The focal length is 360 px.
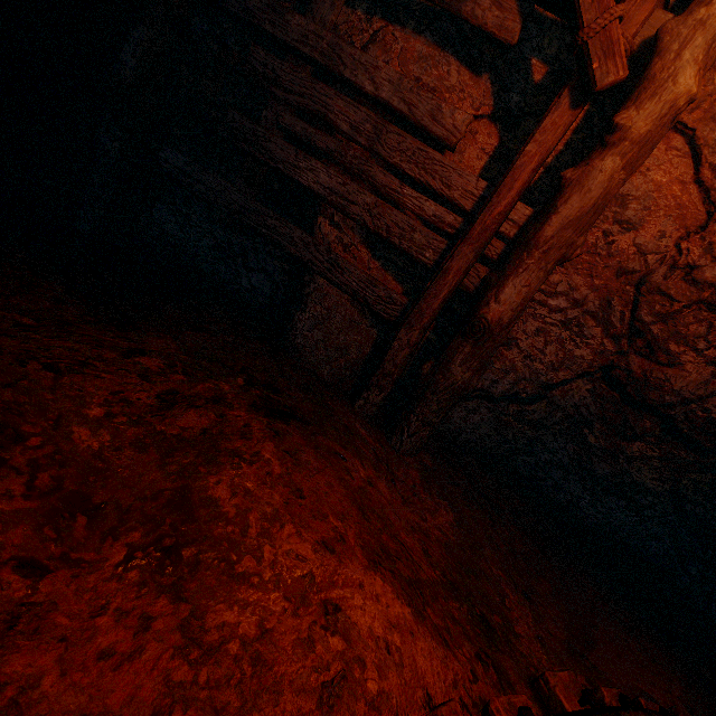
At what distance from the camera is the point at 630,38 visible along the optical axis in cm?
210

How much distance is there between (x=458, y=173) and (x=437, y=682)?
295cm

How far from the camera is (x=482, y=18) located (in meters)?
2.43

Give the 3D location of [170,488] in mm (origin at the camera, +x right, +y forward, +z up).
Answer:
(-781, 1491, -543)

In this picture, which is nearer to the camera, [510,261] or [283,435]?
[283,435]

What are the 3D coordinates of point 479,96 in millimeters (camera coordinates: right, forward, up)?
(958, 2824, 2061)

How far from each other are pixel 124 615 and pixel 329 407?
182cm

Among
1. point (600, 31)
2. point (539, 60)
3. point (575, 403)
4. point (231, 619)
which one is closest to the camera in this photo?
point (231, 619)

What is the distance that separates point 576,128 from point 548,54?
0.57 meters

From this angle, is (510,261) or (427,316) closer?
(510,261)

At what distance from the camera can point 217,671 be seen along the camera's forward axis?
102 cm

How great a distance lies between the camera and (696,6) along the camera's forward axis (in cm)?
203

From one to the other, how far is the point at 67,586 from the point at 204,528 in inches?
16.4

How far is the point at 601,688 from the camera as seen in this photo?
1796 millimetres

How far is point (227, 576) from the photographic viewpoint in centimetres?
126

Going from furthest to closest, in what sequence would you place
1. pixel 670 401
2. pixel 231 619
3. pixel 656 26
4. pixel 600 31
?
pixel 670 401 → pixel 656 26 → pixel 600 31 → pixel 231 619

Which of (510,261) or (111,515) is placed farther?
(510,261)

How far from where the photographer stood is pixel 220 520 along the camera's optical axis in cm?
144

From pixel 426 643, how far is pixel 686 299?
316 cm

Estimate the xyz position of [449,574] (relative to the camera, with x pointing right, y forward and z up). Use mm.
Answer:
(540, 2121, -1283)

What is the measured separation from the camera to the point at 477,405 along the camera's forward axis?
143 inches

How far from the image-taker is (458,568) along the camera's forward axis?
2205 millimetres

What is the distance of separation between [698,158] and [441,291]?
83.3 inches
